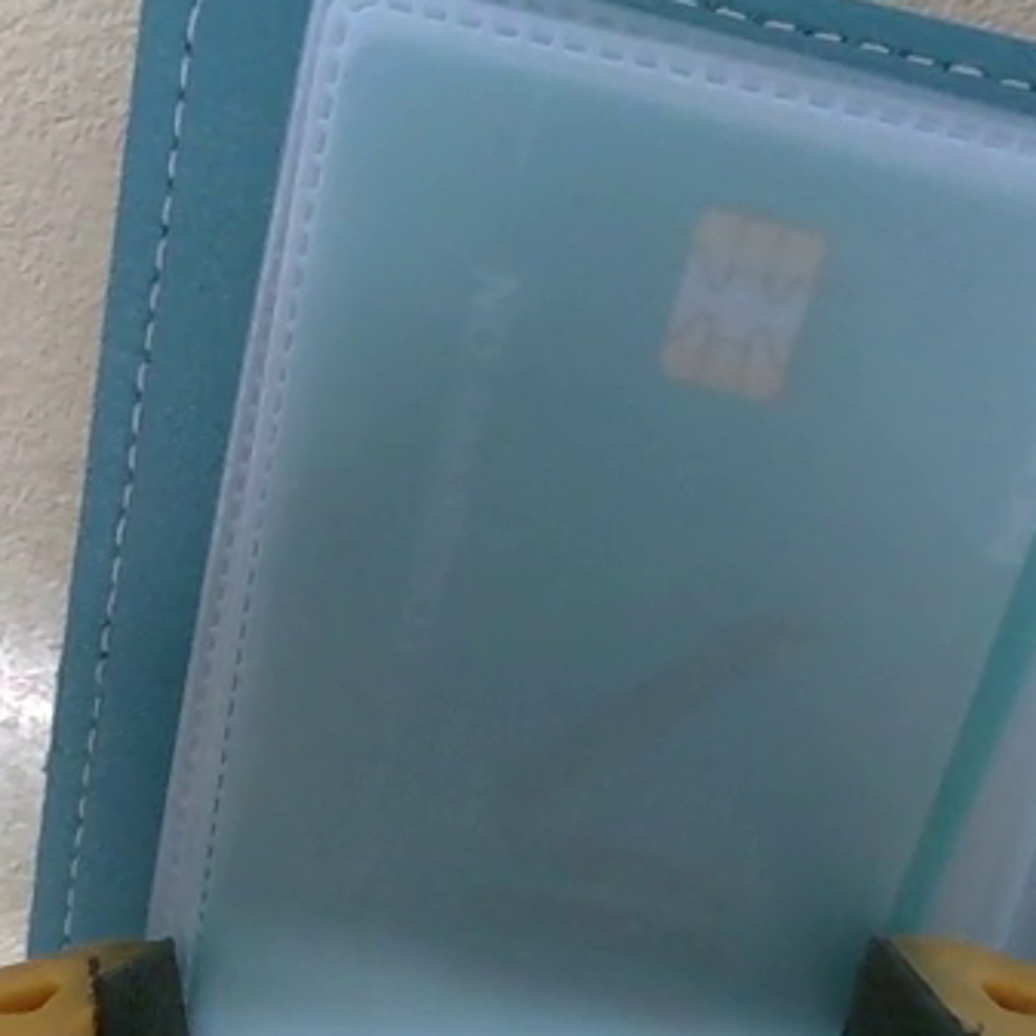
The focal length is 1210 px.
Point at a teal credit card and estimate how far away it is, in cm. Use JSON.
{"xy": [699, 373], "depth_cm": 8.1}
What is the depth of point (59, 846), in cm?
9.8
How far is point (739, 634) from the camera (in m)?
0.086
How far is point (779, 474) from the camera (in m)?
0.082
